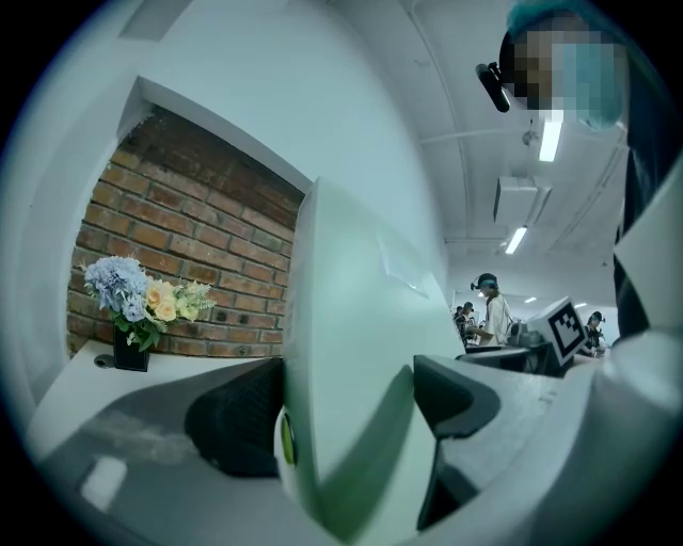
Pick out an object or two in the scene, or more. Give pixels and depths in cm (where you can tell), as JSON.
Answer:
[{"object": "ceiling strip lights", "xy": [551, 137]}, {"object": "folder", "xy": [352, 352], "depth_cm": 9.0}]

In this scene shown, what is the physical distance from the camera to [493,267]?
3297mm

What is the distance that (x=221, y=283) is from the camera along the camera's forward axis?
438 millimetres

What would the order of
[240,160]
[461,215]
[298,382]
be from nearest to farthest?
[298,382] → [240,160] → [461,215]

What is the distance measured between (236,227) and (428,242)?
1983 millimetres

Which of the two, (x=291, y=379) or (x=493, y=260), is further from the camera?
(x=493, y=260)

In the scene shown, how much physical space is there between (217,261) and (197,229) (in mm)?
114

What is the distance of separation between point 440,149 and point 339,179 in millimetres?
1971

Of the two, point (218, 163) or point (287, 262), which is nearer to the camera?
point (218, 163)

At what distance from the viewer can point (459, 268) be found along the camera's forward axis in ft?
12.81

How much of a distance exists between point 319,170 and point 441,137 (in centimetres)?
186.6

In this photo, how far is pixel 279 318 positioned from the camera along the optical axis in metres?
0.60

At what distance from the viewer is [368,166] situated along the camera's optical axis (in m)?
0.75

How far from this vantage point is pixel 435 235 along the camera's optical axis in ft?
7.42

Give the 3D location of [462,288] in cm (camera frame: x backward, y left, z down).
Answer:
(-378.8, -320.0, 37.0)

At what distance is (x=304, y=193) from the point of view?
1.944 ft

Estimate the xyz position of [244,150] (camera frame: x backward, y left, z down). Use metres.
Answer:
(-0.381, 0.310, -0.388)

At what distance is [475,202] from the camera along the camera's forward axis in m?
2.29
